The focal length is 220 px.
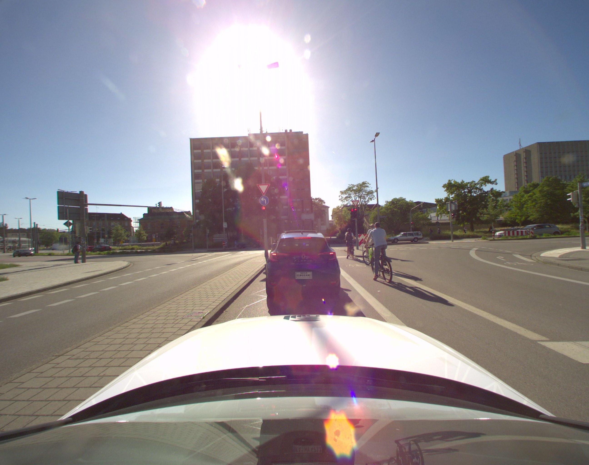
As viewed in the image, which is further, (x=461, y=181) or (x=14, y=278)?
(x=461, y=181)

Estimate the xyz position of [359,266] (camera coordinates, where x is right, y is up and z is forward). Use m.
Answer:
(2.66, -1.51, 9.62)

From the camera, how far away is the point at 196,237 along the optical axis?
67.3 meters

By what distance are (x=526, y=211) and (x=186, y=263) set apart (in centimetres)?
7518

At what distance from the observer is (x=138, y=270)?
1157 centimetres

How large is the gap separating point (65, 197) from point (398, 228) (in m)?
49.2

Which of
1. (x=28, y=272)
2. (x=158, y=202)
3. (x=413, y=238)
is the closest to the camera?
(x=28, y=272)

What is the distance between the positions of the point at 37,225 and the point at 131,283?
74.1 metres

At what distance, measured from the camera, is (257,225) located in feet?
170

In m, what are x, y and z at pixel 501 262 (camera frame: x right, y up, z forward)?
(9.08, -1.36, 9.88)

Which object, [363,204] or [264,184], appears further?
[363,204]

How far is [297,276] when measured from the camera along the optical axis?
16.2 feet

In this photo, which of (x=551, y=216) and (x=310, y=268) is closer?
(x=310, y=268)

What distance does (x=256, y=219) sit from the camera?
174ft

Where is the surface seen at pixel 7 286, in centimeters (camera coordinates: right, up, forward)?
(-1127, -213, 854)

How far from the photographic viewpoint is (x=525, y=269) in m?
8.05

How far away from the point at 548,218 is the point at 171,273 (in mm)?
68103

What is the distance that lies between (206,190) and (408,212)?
144 ft

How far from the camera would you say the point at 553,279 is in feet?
21.1

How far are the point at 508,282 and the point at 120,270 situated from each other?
1726 centimetres

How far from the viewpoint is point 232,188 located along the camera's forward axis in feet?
172

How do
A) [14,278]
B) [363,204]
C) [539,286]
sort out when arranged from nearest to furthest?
1. [539,286]
2. [14,278]
3. [363,204]

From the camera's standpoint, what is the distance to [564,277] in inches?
262
